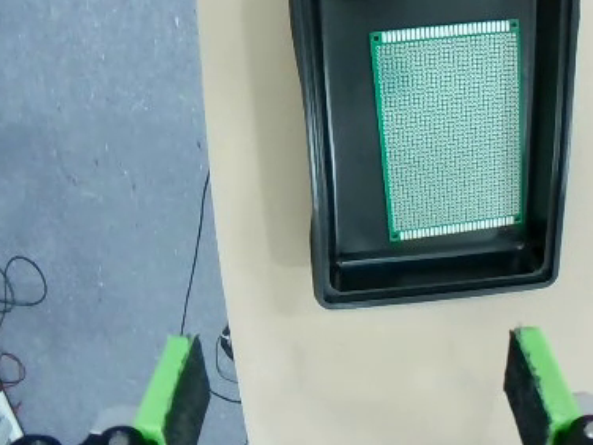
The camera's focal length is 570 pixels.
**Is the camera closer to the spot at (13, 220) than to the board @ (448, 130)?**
No.

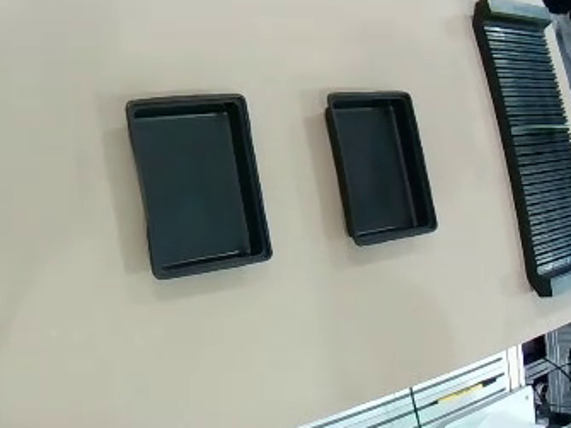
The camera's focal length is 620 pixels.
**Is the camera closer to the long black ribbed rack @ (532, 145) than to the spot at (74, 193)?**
No.

